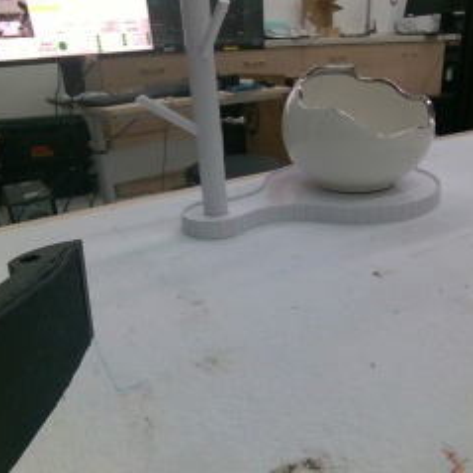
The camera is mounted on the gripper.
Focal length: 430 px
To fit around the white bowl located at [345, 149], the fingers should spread 12 centimetres.
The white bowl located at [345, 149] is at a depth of 35 centimetres.
